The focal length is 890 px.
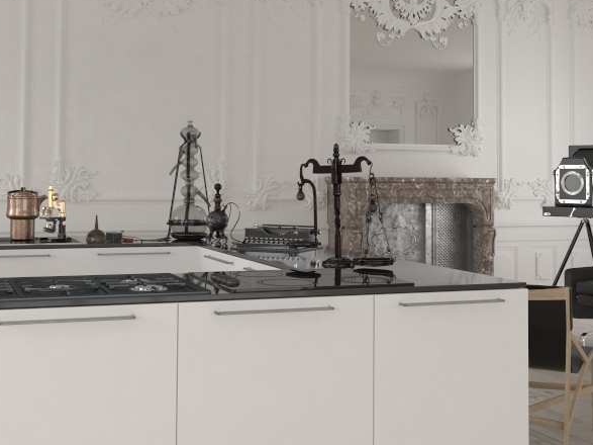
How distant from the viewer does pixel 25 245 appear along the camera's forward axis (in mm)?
4401

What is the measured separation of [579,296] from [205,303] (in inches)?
178

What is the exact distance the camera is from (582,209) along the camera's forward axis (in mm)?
7132

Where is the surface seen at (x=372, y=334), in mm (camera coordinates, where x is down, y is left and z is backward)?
(346, -236, -2850)

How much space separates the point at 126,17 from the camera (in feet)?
24.4

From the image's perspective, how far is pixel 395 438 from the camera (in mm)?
2899

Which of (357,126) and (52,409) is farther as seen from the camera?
(357,126)

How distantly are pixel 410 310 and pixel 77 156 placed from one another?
198 inches

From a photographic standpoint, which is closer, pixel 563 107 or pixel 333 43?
pixel 333 43

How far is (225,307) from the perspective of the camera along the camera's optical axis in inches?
105

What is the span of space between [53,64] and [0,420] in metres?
5.26

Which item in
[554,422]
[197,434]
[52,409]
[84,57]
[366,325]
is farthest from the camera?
[84,57]

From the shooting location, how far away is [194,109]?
7.70 m

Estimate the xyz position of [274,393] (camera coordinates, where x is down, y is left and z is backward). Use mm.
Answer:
(510, 68, -2735)

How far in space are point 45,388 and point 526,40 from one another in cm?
750

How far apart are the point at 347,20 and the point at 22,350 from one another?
6.25 m

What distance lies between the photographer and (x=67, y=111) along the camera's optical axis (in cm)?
729

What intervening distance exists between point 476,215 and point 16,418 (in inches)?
253

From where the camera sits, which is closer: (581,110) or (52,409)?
(52,409)

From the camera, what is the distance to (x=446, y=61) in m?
8.62

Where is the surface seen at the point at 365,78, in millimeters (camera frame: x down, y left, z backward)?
(-1347, -643, -8305)

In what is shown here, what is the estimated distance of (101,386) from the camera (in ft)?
8.32

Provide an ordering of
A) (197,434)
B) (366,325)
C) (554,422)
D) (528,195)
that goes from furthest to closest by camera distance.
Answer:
(528,195) > (554,422) > (366,325) > (197,434)
